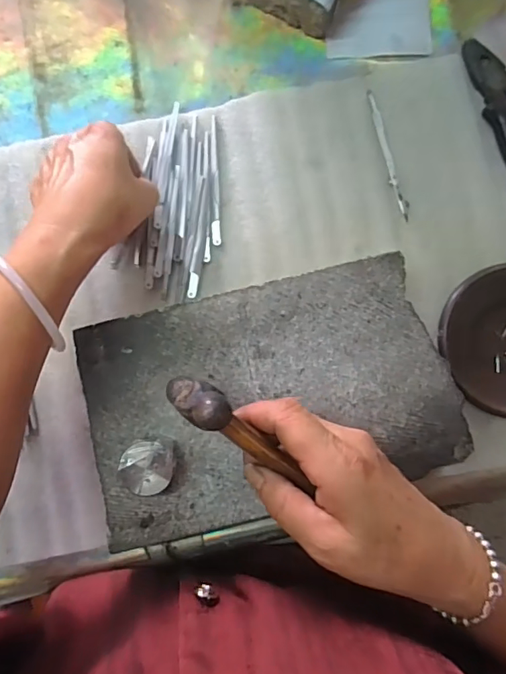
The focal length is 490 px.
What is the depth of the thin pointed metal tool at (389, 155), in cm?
38.5
